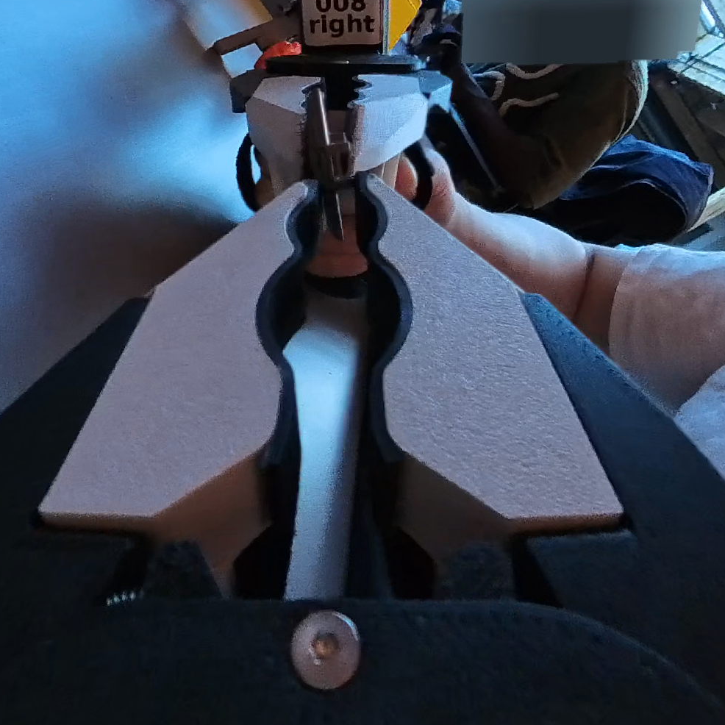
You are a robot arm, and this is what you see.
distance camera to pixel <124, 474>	7.2 cm
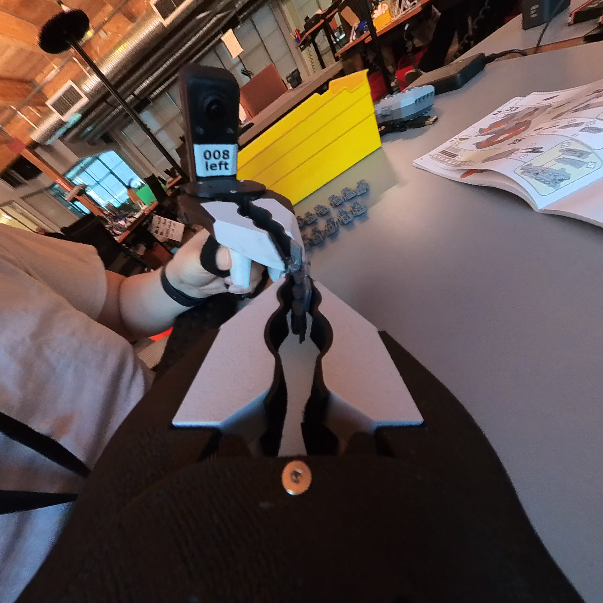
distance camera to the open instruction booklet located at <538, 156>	18.3 cm
